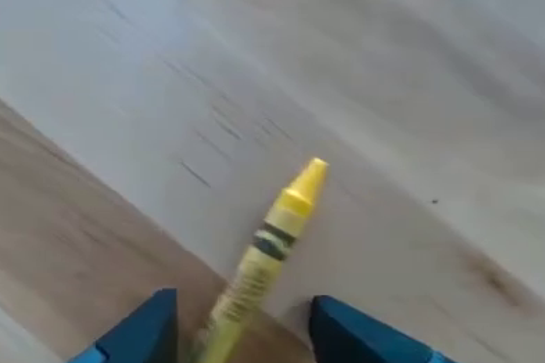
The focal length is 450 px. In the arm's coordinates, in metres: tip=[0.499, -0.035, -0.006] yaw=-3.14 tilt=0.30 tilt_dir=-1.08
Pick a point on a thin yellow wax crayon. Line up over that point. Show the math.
Thin yellow wax crayon: pixel (258, 263)
Where the gripper would land: (258, 310)
Offset right in the picture ~ 0.000 m
Offset up in the picture ~ 0.012 m
Picture right, in the arm's axes = (cos(yaw), sin(yaw)) = (cos(-3.14), sin(-3.14)) = (-1.000, -0.002)
Picture up, in the arm's axes = (-sin(yaw), cos(yaw)) = (0.002, -1.000)
Move = offset right * picture right + offset up * picture up = 0.000 * (-1.000, -0.002) + 0.012 * (0.002, -1.000) = (0.000, -0.012) m
Goal = tip + move = (0.499, -0.035) + (0.000, -0.012) = (0.499, -0.047) m
Distance to move = sqrt(0.000**2 + (-0.012)**2) = 0.012 m
Lined up before moving (within 0.02 m)? 0.012 < 0.02, so yes
